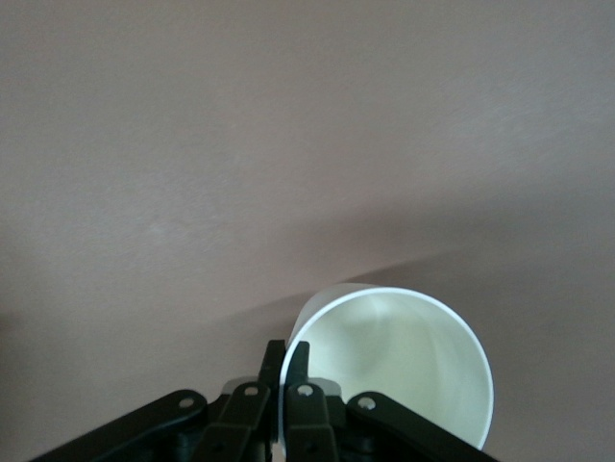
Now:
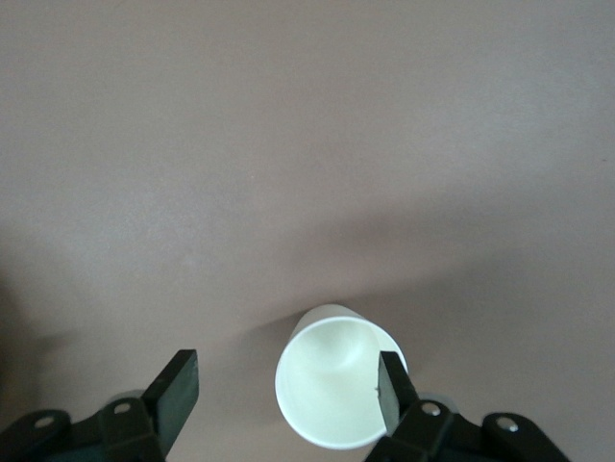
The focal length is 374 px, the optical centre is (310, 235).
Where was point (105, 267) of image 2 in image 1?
[54, 235]
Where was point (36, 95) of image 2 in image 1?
out of view
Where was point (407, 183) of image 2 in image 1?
[427, 136]
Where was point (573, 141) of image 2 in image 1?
out of view
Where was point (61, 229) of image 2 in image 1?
[2, 189]
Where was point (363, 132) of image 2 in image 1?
[372, 71]
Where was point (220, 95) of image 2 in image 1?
[195, 26]
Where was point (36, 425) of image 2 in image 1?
on the gripper
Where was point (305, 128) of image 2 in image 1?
[299, 66]
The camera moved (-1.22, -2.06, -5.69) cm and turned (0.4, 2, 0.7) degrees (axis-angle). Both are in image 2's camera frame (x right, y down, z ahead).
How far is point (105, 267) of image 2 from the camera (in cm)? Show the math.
Same point in image 1: (54, 235)
Lens distortion: small
Corrected for the turn = (54, 235) rotated by (-0.4, -2, -0.7) degrees = (34, 241)
Disparity in x = 34 - 105 = -71 px
Pixels from centre = 34 - 310 = -276 px
Depth = (focal length * move right - pixels from centre * move ahead) / disparity = (374 * (-1.22) - (-276) * (-5.69)) / (-71) = (-456.28 - 1570.44) / (-71) = -2026.72 / (-71) = 28.5 cm
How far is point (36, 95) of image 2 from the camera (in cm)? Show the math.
Same point in image 1: out of view, so can't triangulate
Depth by eye: about 28.1 cm
